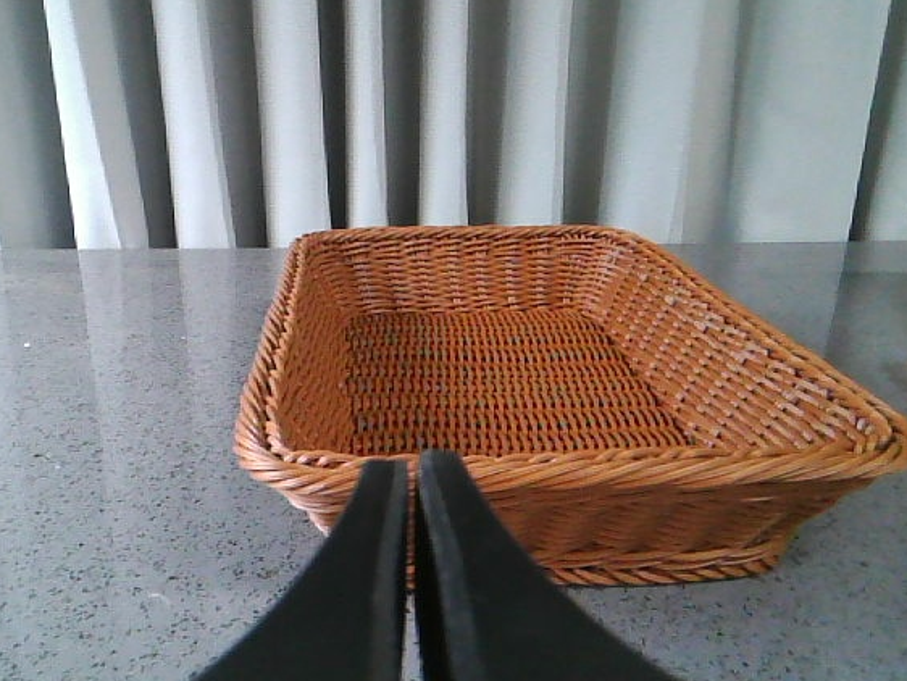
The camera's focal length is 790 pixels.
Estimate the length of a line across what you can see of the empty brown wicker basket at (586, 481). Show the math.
Actual span ≈ 25.8 cm
Edge pixels: (261, 335), (889, 472)
Apparent span = √((889 - 261)² + (472 - 335)²) = 643 px
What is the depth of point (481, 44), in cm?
75.3
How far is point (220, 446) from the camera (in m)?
0.410
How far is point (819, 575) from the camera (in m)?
0.318
